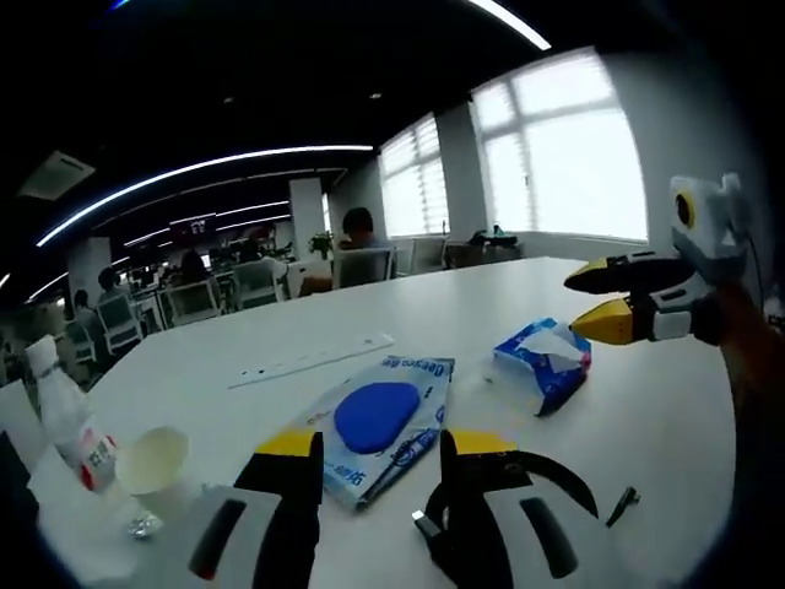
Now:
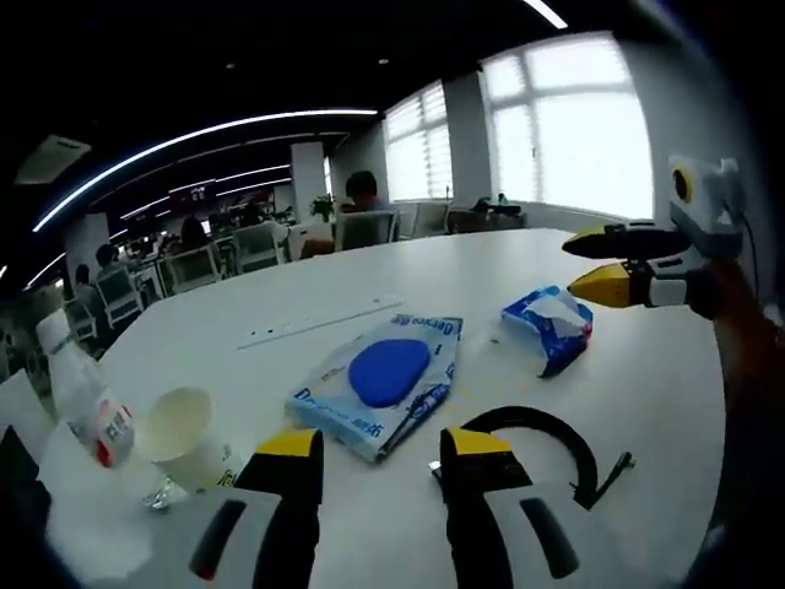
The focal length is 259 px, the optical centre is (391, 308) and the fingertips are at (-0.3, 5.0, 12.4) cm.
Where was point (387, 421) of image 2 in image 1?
[370, 469]
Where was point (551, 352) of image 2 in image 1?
[547, 389]
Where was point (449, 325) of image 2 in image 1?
[440, 367]
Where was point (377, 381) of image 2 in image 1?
[363, 425]
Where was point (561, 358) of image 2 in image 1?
[558, 395]
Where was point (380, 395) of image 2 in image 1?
[366, 441]
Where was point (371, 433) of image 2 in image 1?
[352, 481]
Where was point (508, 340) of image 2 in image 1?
[502, 379]
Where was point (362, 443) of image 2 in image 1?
[344, 491]
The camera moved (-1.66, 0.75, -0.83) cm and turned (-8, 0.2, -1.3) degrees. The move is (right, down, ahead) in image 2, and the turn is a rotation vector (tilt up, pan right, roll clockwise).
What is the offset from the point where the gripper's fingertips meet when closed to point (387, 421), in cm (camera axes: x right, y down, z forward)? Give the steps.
In image 1: (370, 469)
Lens distortion: too large to triangulate
Depth ≈ 20.6 cm
Right of the camera ≈ -0.3 cm
Down from the camera ≈ 9.6 cm
From the fingertips = (right, down, depth) - fingertips = (-0.3, 9.6, 20.6) - (-0.3, 5.0, 12.4) = (0.0, 4.6, 8.2) cm
Between the fingers? no
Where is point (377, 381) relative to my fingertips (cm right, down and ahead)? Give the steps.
In image 1: (363, 425)
Lens distortion: too large to triangulate
Depth ≈ 25.9 cm
Right of the camera ≈ -1.5 cm
Down from the camera ≈ 7.5 cm
From the fingertips = (right, down, depth) - fingertips = (-1.5, 7.5, 25.9) - (-0.3, 5.0, 12.4) = (-1.2, 2.5, 13.5) cm
Between the fingers? no
